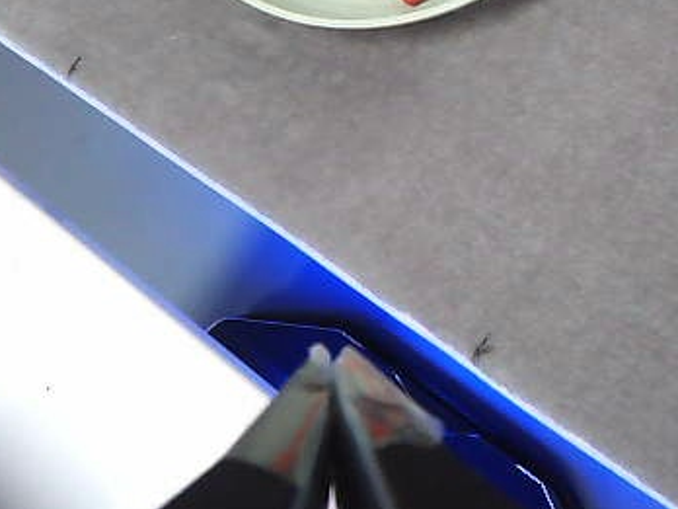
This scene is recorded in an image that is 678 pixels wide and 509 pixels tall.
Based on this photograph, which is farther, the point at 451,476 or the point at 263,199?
the point at 263,199

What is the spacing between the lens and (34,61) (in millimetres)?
398

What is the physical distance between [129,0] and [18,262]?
0.412 feet

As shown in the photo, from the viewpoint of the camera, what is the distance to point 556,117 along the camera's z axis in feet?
1.056

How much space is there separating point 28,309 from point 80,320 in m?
0.027

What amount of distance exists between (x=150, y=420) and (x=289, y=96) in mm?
141

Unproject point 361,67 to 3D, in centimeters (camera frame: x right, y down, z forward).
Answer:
(0.9, -7.5, 34.9)

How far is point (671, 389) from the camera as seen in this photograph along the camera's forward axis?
294 millimetres

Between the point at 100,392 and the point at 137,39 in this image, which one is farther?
the point at 137,39

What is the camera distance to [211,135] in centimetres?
36.3

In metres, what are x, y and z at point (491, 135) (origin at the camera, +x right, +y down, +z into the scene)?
(0.057, -0.045, 0.328)

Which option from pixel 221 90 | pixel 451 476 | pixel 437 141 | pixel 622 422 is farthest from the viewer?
pixel 221 90

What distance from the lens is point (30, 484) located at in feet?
1.192

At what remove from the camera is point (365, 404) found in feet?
0.371

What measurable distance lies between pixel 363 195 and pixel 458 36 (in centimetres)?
7.3

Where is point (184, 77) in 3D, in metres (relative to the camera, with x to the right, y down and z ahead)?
(-0.066, -0.076, 0.372)

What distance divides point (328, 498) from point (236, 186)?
0.808 ft

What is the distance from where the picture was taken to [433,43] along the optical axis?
0.342 m

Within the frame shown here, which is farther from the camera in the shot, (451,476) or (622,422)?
(622,422)

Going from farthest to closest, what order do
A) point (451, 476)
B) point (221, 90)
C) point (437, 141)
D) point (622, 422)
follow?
point (221, 90) > point (437, 141) > point (622, 422) > point (451, 476)

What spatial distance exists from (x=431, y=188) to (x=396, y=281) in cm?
3.8

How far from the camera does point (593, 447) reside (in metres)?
0.298

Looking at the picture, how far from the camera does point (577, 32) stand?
0.325 metres
